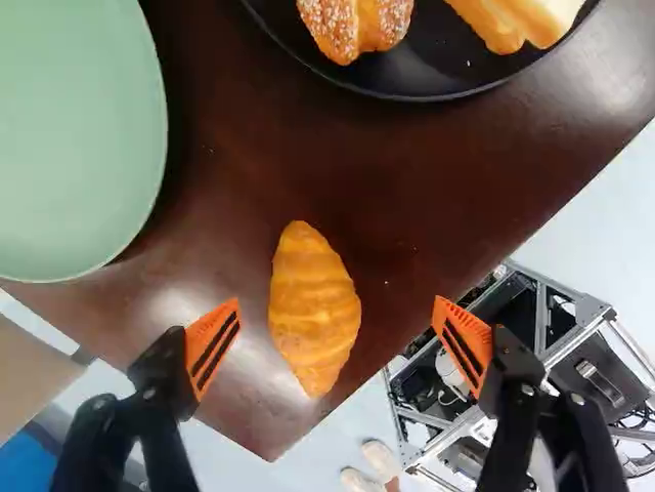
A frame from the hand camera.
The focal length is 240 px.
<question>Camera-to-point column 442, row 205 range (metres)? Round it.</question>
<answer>around 0.19 metres</answer>
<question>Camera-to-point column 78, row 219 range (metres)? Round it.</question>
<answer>around 0.18 metres</answer>
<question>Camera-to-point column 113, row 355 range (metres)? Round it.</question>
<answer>around 0.23 metres</answer>
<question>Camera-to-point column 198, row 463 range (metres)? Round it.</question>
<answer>around 1.40 metres</answer>
